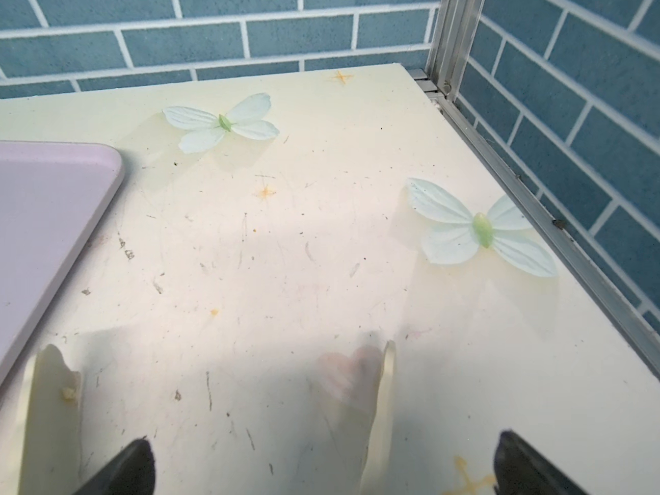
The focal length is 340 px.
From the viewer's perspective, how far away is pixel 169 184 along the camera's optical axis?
26.6cm

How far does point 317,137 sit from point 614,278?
0.270 meters

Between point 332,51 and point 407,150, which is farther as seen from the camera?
point 332,51

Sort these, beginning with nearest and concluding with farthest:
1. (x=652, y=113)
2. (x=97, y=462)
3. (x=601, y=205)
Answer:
(x=97, y=462) < (x=652, y=113) < (x=601, y=205)

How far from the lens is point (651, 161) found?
24.6 cm

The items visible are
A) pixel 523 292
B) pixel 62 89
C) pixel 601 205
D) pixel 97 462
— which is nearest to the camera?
pixel 97 462

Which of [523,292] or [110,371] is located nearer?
[110,371]

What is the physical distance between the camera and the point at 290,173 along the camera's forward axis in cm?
28.2

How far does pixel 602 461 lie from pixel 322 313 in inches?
5.77

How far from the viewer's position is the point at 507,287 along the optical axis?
0.220 metres

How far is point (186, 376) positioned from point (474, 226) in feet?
0.686

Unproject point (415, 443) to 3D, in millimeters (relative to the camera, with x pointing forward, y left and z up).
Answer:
(160, -39, -85)

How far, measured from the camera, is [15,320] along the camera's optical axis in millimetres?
185

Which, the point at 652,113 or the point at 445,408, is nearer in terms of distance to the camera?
the point at 445,408

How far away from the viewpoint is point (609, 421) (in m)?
0.172

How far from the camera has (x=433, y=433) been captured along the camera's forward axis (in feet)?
0.535

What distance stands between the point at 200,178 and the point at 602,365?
28.7 centimetres

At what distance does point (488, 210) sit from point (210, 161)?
0.225 metres

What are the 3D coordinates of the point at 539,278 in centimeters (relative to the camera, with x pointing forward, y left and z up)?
(22.7, -13.5, -1.9)

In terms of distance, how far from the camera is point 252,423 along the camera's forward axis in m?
0.161

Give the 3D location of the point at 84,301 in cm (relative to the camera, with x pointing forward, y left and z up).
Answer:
(19.7, 14.5, -3.0)

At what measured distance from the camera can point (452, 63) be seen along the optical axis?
42.7 centimetres
